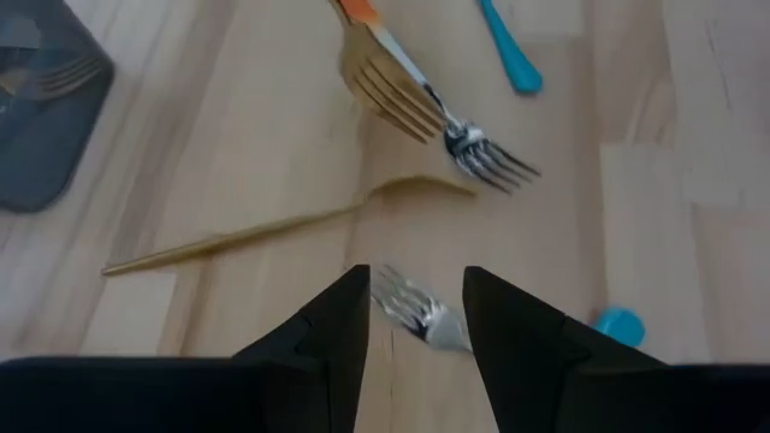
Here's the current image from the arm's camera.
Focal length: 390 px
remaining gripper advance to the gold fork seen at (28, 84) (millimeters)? 125 mm more.
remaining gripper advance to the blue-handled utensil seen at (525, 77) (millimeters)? 165 mm more.
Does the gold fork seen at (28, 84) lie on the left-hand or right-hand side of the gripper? left
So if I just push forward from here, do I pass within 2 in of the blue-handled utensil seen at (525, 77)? No.
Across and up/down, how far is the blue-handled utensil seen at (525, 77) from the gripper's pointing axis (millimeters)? Go 76 mm right and 56 mm up.
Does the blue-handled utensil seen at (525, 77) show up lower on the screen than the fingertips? No.
